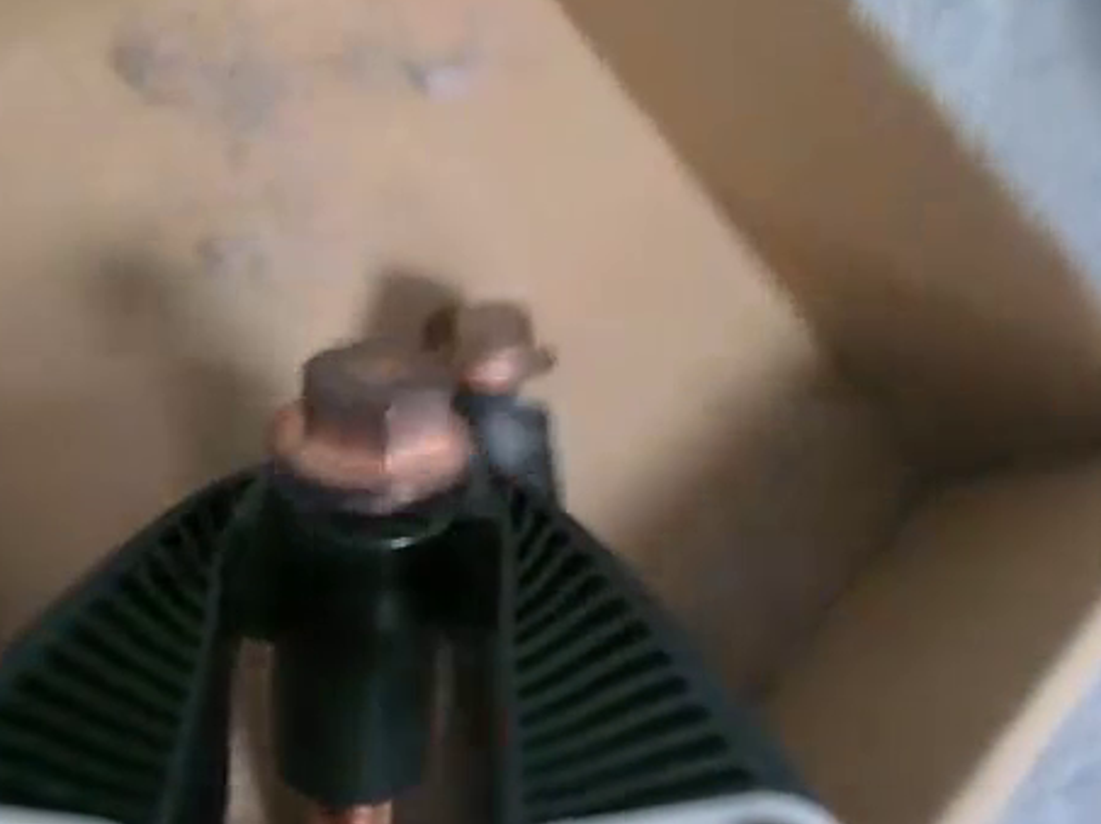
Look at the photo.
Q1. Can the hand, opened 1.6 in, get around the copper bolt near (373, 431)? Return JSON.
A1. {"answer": true}

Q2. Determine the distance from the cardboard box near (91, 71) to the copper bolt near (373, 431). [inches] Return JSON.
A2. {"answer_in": 3.4}

